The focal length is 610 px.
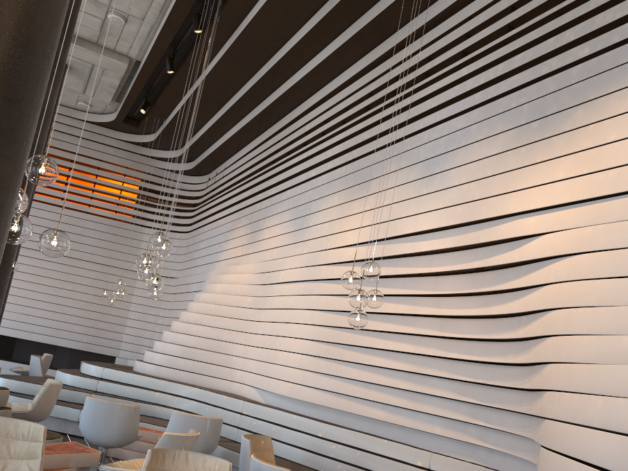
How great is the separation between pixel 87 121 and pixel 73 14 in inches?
325

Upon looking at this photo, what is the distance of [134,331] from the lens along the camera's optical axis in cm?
1367

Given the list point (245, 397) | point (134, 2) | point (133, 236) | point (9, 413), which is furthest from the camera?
point (133, 236)

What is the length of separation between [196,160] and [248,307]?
5.99 meters

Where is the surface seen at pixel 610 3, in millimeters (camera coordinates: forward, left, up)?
(4420, -2062, 1599)

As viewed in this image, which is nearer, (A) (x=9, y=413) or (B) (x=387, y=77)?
(A) (x=9, y=413)

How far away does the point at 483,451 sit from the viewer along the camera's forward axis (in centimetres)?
539

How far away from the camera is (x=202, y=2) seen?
8738 millimetres

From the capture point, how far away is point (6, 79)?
186cm

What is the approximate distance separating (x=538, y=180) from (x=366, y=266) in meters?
1.49

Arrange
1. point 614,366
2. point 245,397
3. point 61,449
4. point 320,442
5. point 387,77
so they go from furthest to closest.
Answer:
point 245,397 > point 387,77 > point 320,442 > point 61,449 > point 614,366

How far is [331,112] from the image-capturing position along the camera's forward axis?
336 inches

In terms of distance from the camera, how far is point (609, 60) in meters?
4.21

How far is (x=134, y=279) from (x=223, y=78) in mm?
5830

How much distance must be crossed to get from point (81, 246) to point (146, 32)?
575 centimetres

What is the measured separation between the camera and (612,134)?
157 inches

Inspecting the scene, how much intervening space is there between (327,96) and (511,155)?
14.4ft

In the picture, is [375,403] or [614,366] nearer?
[614,366]

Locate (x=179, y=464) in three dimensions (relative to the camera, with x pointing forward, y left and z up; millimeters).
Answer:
(3951, 897, -1522)

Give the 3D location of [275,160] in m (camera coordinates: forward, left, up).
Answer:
(10.20, 0.63, 1.22)

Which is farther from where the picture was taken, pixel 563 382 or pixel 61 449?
pixel 61 449

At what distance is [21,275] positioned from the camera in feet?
44.3

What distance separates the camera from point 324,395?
680cm
